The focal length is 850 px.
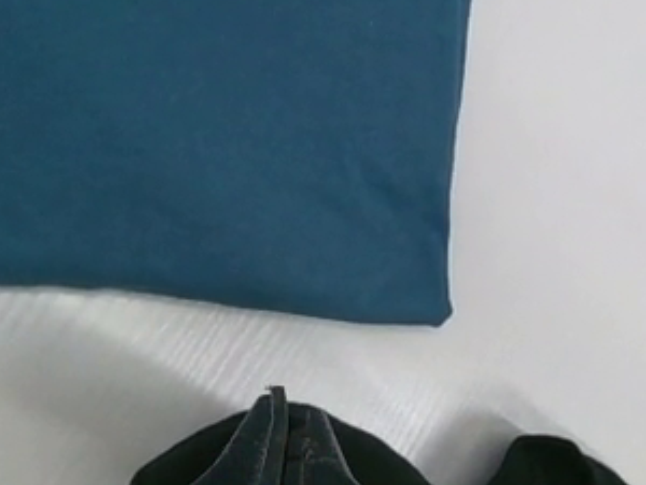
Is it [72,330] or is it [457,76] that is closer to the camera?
[72,330]

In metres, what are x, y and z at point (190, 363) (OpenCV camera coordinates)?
(-0.053, 0.048, 0.333)

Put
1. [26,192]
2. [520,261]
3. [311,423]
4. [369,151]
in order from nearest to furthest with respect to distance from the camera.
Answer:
[311,423]
[26,192]
[369,151]
[520,261]

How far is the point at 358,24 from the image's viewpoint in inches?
13.52

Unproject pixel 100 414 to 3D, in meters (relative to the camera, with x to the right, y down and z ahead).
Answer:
(-0.086, 0.066, 0.321)

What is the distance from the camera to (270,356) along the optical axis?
13.53 inches

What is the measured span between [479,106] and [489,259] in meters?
0.07

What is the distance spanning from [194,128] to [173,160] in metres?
0.01

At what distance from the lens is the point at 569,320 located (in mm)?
389

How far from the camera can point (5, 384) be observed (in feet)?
1.02

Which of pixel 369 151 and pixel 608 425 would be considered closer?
pixel 369 151

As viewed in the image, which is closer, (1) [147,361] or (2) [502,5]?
(1) [147,361]

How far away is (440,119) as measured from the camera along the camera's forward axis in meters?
0.35

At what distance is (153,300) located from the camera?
1.087ft

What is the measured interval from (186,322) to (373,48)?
0.434 feet

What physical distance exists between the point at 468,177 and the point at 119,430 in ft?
0.60

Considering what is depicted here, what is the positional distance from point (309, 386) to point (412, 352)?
0.05 metres

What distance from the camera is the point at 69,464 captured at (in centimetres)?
31.6

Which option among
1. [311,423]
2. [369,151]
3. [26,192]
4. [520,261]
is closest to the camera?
[311,423]

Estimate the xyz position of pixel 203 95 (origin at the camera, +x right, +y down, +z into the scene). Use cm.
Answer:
(-4.4, -5.4, 32.1)

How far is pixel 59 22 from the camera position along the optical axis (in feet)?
1.02

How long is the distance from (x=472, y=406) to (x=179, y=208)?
15.7cm

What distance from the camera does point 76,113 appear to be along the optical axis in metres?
0.31
